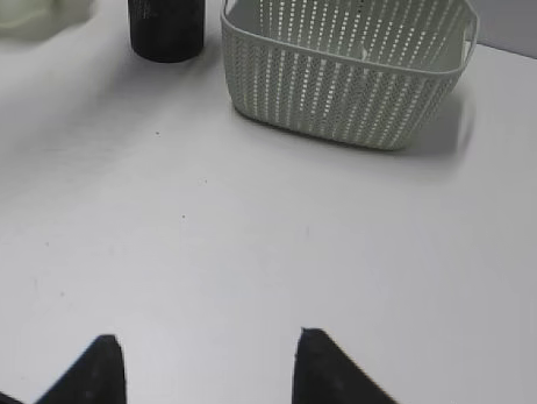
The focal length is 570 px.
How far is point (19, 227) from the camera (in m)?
0.438
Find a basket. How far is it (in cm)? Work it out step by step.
Pixel: (357, 72)
Endpoints: (226, 75), (459, 75)
Size in pixels = 459 − 226 = 233 px
True size ≈ 19.1 cm
Depth = focal length × true size ÷ size in pixels = 570 × 19.1 ÷ 233 = 46.7 cm
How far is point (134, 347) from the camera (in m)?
0.378
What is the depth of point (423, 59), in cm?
56.0
